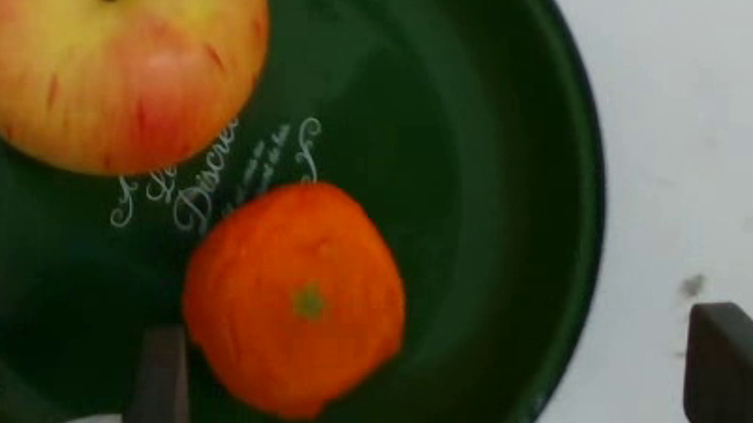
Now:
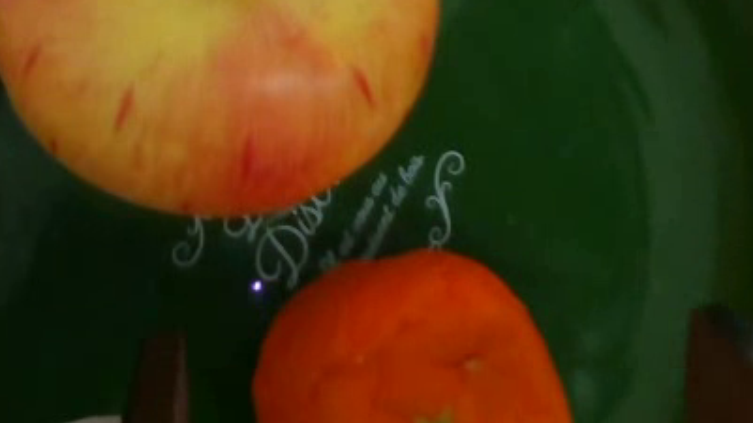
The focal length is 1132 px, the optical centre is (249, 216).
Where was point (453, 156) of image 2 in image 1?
[311, 122]
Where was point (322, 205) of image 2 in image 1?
[217, 169]
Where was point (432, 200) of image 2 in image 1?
[300, 155]
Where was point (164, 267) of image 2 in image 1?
[105, 229]
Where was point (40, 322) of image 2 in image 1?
[17, 280]
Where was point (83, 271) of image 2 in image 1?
[45, 239]
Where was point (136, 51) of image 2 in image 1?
[55, 51]
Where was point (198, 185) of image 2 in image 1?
[111, 140]
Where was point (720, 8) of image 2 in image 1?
out of view
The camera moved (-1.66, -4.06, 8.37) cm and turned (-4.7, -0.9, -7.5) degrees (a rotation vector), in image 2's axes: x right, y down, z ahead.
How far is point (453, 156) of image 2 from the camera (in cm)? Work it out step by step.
Same point in image 1: (311, 122)
Lens distortion: small
Without the rotation = (311, 122) rotated by (4.7, 0.9, 7.5) degrees = (348, 38)
Parallax in y = 38 - 156 = -118 px
Pixels from centre = 38 - 216 = -178 px
Depth = (focal length × move down - pixels from centre × move ahead) / parallax = (1132 × (-4.06) - (-178) × 8.37) / (-118) = (-4595.92 - (-1489.86)) / (-118) = -3106.06 / (-118) = 26.3 cm
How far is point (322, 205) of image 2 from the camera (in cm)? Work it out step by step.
Same point in image 1: (217, 169)
Lens distortion: small
Without the rotation = (217, 169) rotated by (4.7, 0.9, 7.5) degrees = (247, 73)
Parallax in y = 73 - 205 = -132 px
Pixels from centre = 73 - 216 = -143 px
Depth = (focal length × move down - pixels from centre × move ahead) / parallax = (1132 × (-4.06) - (-143) × 8.37) / (-132) = (-4595.92 - (-1196.91)) / (-132) = -3399.01 / (-132) = 25.8 cm
